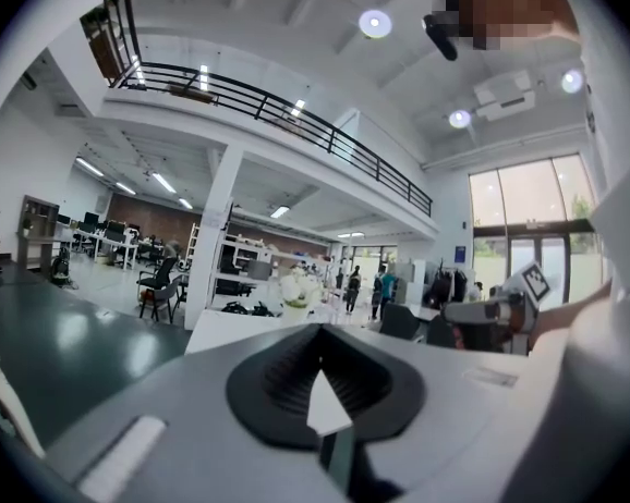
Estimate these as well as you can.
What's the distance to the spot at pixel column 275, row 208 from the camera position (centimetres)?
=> 398.4 cm.
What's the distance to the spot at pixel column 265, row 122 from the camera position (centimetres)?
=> 214.6 cm.
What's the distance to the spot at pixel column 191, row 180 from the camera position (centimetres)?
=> 329.3 cm.
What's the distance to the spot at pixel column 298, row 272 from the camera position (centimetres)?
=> 44.4 cm.
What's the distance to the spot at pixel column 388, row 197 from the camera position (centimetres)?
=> 304.8 cm.
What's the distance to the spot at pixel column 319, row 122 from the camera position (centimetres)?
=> 250.7 cm.
